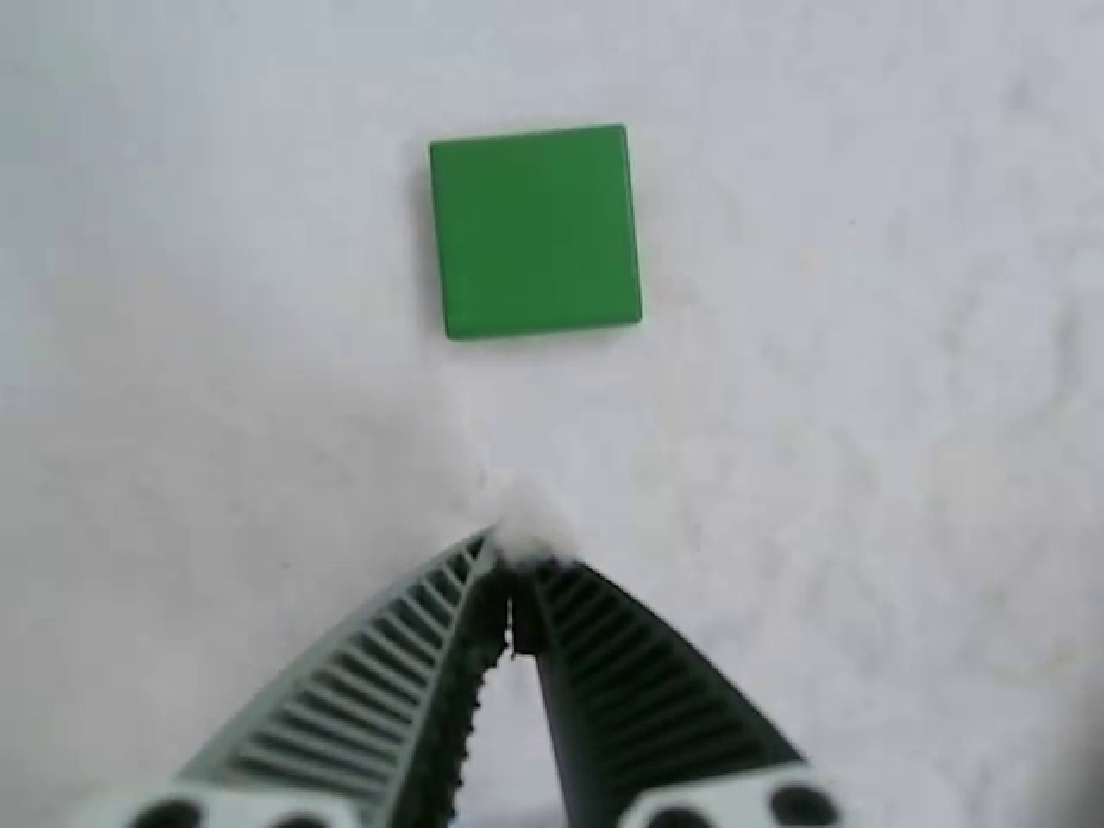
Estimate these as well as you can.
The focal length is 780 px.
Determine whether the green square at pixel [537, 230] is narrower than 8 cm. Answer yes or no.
Yes
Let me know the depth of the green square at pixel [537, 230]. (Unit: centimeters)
13.6
